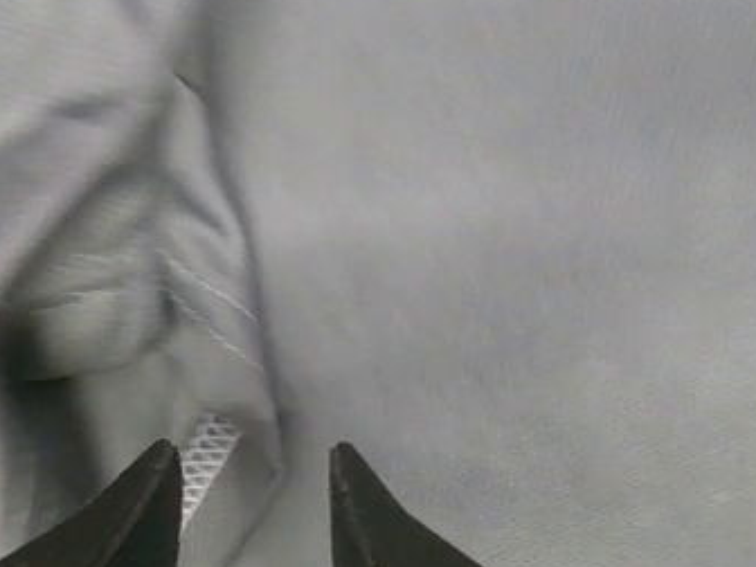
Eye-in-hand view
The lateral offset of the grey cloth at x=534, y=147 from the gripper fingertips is 4.9cm to the right.
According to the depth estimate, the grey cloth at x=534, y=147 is 15.2cm from the camera.
